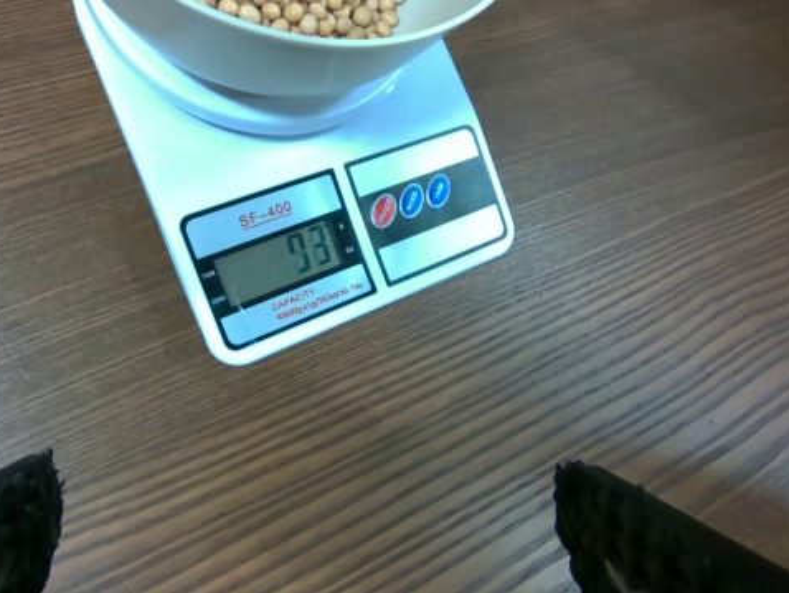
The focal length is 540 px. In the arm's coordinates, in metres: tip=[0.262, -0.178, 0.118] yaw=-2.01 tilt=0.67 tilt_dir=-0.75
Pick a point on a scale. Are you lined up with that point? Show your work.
Scale: at (164, 151)
Where the gripper would land if it went straight down: (244, 436)
Offset right in the picture ~ -0.037 m
Offset up in the picture ~ 0.107 m
Picture right, in the arm's axes = (cos(yaw), sin(yaw)) = (cos(-2.01), sin(-2.01)) = (-0.425, -0.905)
Picture up, in the arm's axes = (-sin(yaw), cos(yaw)) = (0.905, -0.425)
Move = offset right * picture right + offset up * picture up = -0.037 * (-0.425, -0.905) + 0.107 * (0.905, -0.425) = (0.113, -0.012) m
Target = tip + move = (0.262, -0.178) + (0.113, -0.012) = (0.375, -0.190) m
Distance to move = sqrt(0.113**2 + (-0.012)**2) = 0.114 m
Lined up (within 0.02 m)? 0.114 >= 0.02, so no
